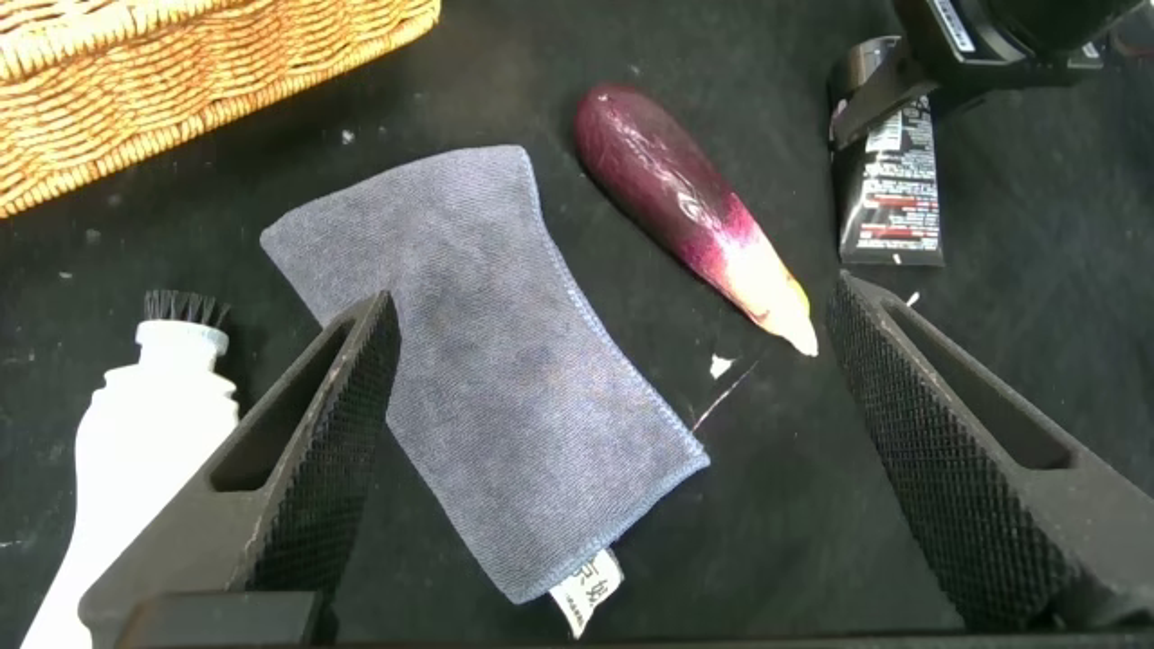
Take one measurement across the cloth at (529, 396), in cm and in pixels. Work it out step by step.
Physical span ≈ 16.8 cm
Edge pixels: (377, 174), (622, 533)
Span in the image = sqrt((622 - 377)^2 + (533 - 174)^2) = 435 px
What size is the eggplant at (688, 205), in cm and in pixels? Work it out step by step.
Physical span ≈ 16.3 cm
Edge pixels: (582, 99), (814, 331)
Span in the image = sqrt((814 - 582)^2 + (331 - 99)^2) = 328 px
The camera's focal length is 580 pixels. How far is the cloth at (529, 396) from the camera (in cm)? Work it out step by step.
Depth = focal length * physical span / span in the image = 580 * 16.8 / 435 = 22.4 cm
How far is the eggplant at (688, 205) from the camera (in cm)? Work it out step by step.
Depth = focal length * physical span / span in the image = 580 * 16.3 / 328 = 28.8 cm
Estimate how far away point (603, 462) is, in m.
0.23
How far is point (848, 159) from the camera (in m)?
0.34
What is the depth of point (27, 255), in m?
0.21
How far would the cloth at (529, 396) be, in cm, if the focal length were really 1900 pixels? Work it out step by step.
Depth = focal length * physical span / span in the image = 1900 * 16.8 / 435 = 73.4 cm
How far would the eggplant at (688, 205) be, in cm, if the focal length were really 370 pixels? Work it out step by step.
Depth = focal length * physical span / span in the image = 370 * 16.3 / 328 = 18.4 cm
